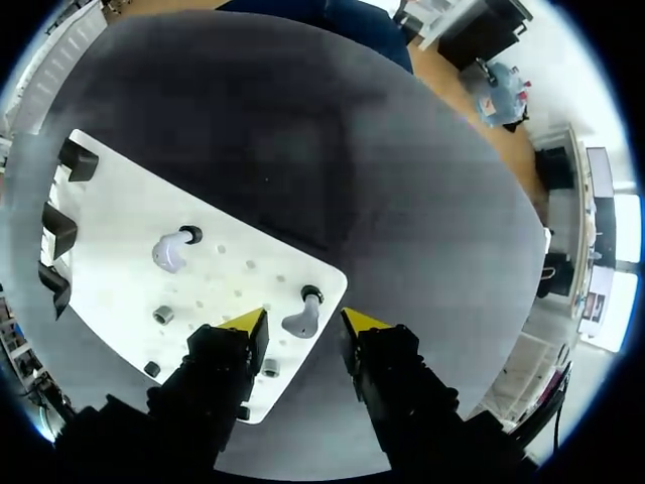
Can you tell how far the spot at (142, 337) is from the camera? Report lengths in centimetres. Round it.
11 centimetres

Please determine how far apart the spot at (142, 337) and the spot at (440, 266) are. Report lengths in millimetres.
246 millimetres

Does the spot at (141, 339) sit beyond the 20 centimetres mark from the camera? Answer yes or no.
no

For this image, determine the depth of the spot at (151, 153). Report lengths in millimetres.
115 millimetres

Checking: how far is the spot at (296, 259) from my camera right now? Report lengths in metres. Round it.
0.13 metres

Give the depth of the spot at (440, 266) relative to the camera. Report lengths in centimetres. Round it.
15 centimetres

